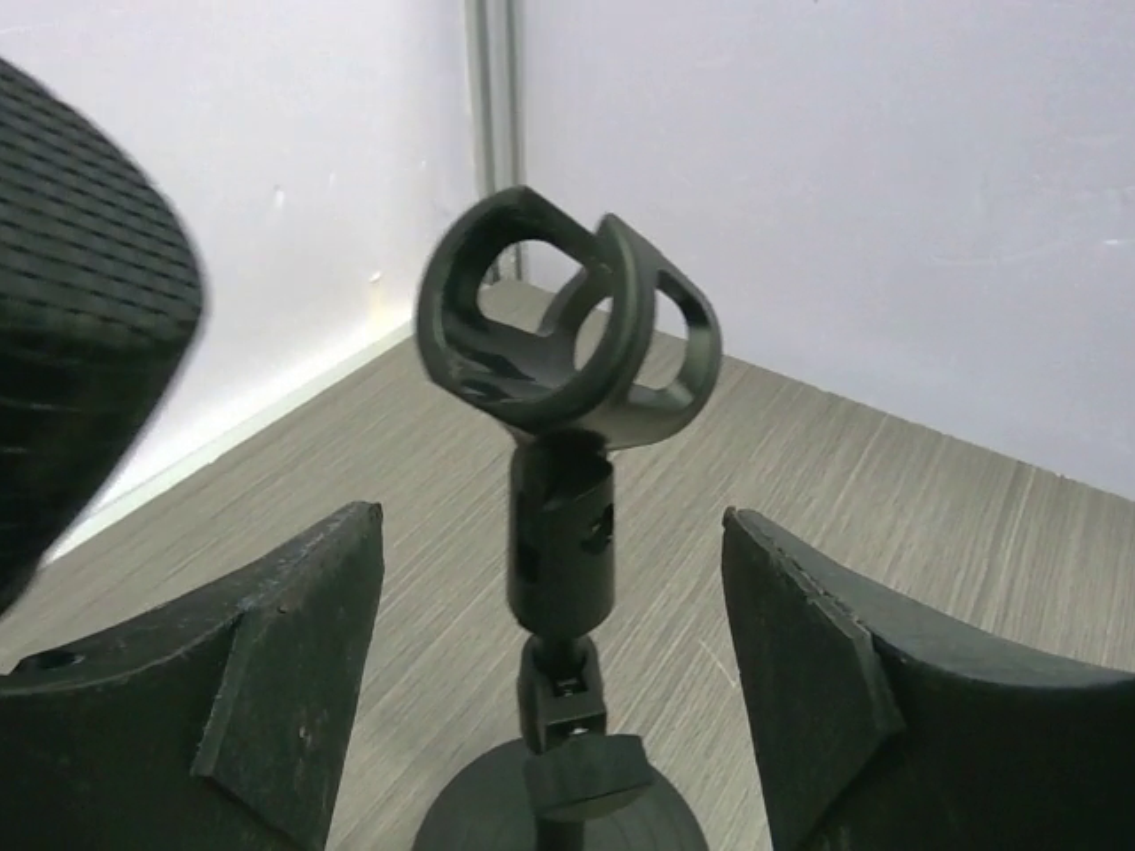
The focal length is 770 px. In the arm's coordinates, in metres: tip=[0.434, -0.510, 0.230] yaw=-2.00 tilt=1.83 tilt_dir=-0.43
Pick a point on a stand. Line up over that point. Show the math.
Stand: at (566, 789)
Spot straight below the gripper: (550, 521)
Offset right in the image ≈ 0.003 m
Offset up in the image ≈ -0.023 m
Image right, in the arm's axes = (cos(yaw), sin(yaw)) = (cos(-2.00), sin(-2.00)) = (-0.416, -0.909)
Image up, in the arm's axes = (-sin(yaw), cos(yaw)) = (0.909, -0.416)
Move = offset right × image right + offset up × image up = 0.003 × (-0.416, -0.909) + (-0.023) × (0.909, -0.416) = (-0.022, 0.007) m
Target = tip + move = (0.434, -0.510) + (-0.022, 0.007) = (0.412, -0.503) m
Distance to move = √((-0.022)² + 0.007²) = 0.023 m
Already lined up (within 0.02 m)? 0.023 ≥ 0.02, so no
